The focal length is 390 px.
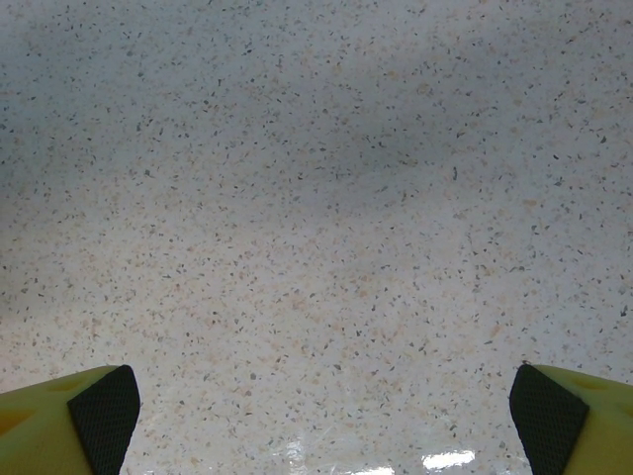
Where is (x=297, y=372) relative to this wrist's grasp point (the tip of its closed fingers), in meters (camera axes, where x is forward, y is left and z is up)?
(0.134, 0.014, -0.042)

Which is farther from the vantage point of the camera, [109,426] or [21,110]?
[21,110]

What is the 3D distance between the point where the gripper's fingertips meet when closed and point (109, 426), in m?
0.048

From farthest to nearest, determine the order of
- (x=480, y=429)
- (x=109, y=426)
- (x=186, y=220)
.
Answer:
(x=186, y=220)
(x=480, y=429)
(x=109, y=426)

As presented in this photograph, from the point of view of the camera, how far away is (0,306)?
0.249 m

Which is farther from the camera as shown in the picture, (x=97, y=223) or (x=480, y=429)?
(x=97, y=223)

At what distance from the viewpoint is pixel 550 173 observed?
224 mm

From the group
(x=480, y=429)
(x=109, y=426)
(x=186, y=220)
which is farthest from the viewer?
(x=186, y=220)

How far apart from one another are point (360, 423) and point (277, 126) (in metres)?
0.185

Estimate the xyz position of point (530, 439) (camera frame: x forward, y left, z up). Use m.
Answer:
(0.086, -0.048, -0.044)

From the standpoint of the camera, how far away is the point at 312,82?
9.60 inches

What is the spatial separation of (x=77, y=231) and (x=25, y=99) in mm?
102

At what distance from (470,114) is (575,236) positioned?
0.093 metres

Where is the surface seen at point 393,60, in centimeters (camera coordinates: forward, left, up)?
(24.0, -4.7, 11.3)

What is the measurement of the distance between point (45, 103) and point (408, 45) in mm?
245

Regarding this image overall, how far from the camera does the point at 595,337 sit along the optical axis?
0.698 feet

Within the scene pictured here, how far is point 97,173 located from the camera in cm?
25.2

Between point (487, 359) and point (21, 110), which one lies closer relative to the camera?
point (487, 359)

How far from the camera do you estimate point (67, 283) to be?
24.6 centimetres

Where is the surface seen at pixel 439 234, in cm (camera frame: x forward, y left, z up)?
(22.7, -7.1, 0.4)

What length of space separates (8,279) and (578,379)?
12.15 inches

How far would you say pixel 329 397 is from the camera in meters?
0.224

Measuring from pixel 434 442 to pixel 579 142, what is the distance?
0.631 feet

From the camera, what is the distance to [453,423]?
216 mm

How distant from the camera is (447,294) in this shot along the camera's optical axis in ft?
0.731

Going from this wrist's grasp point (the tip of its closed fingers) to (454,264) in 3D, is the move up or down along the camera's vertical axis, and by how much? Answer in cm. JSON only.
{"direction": "up", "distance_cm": 2.1}

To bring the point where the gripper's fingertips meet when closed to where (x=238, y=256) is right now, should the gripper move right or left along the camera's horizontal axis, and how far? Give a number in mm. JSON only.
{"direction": "left", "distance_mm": 50}
